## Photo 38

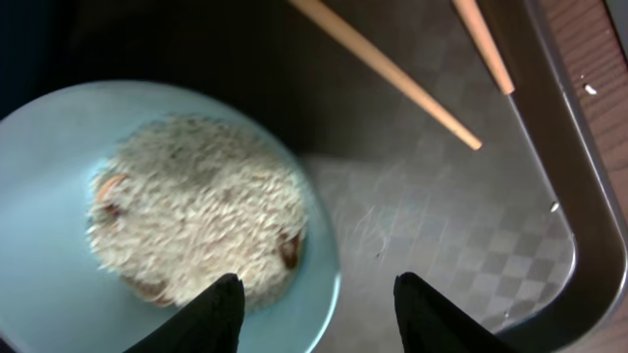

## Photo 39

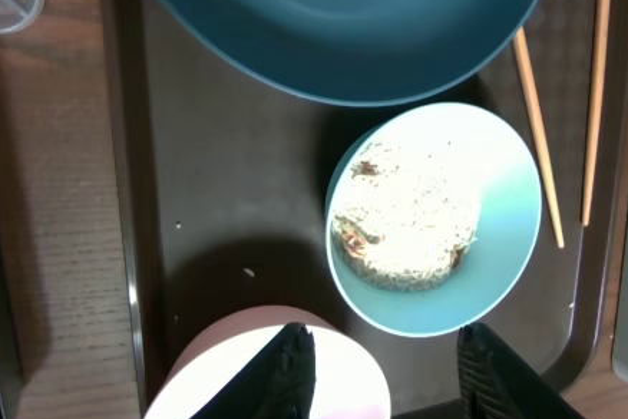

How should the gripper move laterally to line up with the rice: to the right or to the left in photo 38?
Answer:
left
